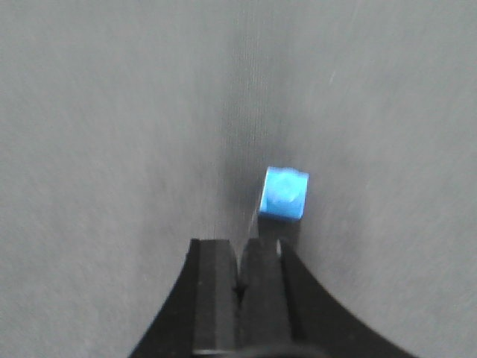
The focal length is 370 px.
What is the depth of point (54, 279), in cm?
29.8
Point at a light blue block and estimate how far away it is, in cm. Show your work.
Location: (284, 194)
Edges: (263, 189), (305, 197)
Apparent span = √((305 - 263)² + (197 - 189)²) = 43 px
Physical span ≈ 3.3 cm
Depth = focal length · physical span / apparent span = 370 · 3.3 / 43 = 28.4 cm
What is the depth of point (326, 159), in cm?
32.0
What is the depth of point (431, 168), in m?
0.316
